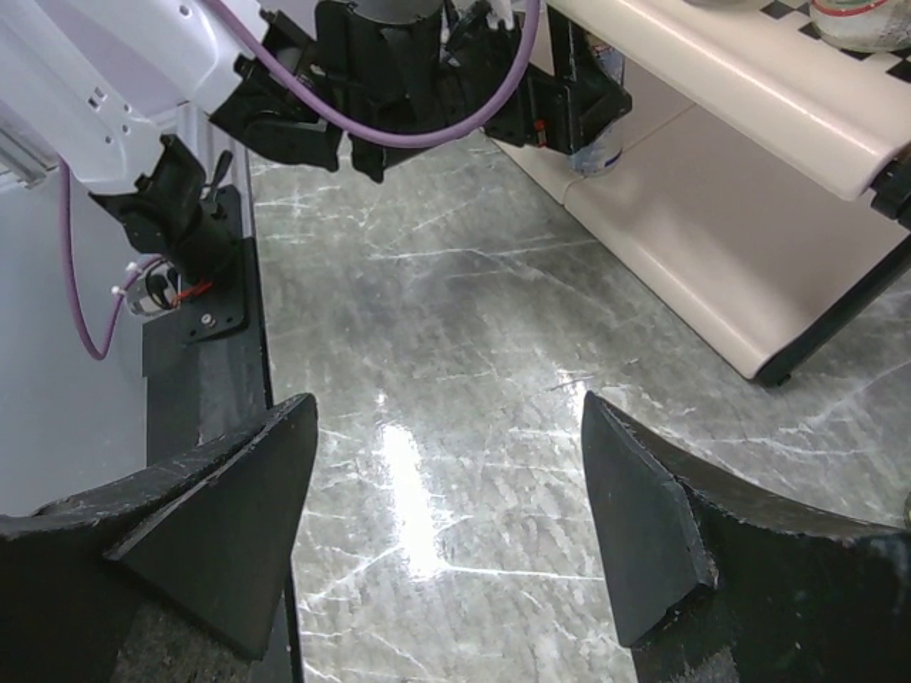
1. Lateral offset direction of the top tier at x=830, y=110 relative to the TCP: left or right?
Right.
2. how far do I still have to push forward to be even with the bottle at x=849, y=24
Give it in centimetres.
Around 19.8 centimetres.
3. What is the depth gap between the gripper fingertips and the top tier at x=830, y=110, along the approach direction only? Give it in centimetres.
Around 15.7 centimetres.
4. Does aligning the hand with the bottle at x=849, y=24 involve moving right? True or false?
True.
